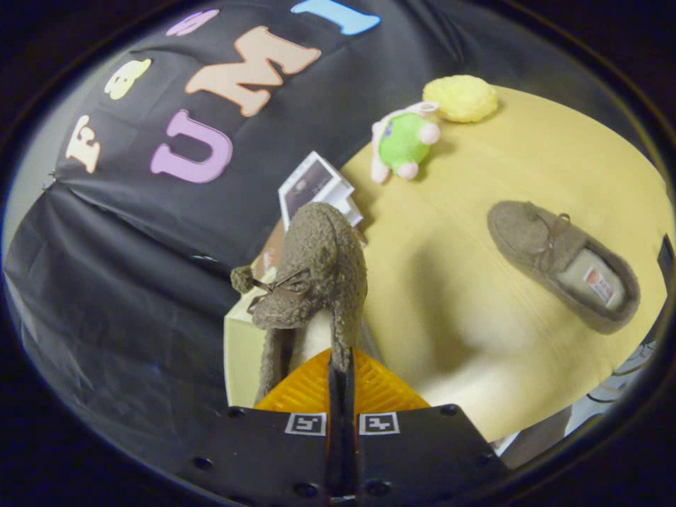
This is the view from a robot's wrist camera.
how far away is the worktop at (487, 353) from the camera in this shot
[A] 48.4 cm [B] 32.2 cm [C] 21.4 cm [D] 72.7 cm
C
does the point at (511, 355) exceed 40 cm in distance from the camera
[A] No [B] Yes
A
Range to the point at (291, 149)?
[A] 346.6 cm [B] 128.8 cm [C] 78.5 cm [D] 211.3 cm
C
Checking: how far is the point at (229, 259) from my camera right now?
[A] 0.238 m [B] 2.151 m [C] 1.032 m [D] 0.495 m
C
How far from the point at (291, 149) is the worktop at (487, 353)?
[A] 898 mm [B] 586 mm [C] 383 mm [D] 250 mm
A
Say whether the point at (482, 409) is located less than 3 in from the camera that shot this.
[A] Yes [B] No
B
